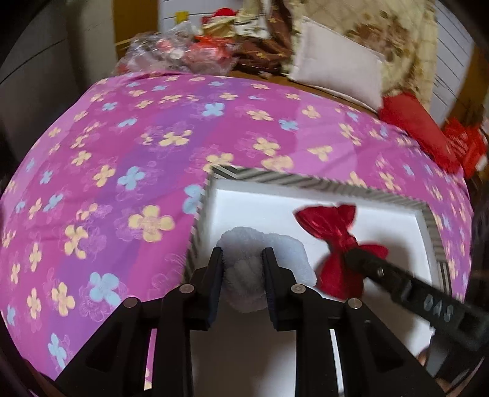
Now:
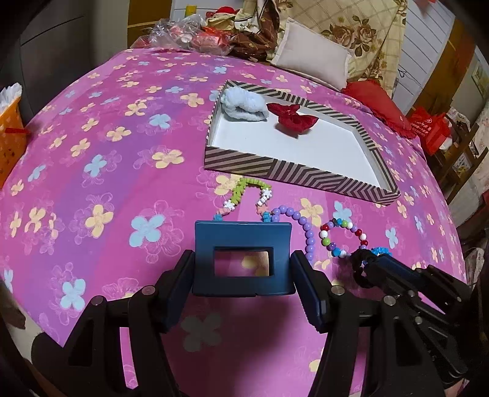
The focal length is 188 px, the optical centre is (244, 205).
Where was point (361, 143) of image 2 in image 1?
[427, 244]
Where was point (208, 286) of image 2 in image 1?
moved
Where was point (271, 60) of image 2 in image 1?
[288, 73]
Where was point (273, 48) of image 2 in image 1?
[289, 56]
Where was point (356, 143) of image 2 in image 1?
[420, 242]
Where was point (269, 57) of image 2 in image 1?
[285, 69]
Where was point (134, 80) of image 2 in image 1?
[86, 148]
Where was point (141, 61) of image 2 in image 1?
[108, 101]
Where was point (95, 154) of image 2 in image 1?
[49, 330]
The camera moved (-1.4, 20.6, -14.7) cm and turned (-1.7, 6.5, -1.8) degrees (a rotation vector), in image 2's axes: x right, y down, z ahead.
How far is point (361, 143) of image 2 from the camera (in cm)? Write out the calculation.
In image 1: (427, 244)
Lens distortion: too large to triangulate
Estimated depth ≈ 36.1 cm
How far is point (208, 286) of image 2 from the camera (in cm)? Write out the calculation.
In image 1: it moved, so can't triangulate
Estimated depth ≈ 10.7 cm
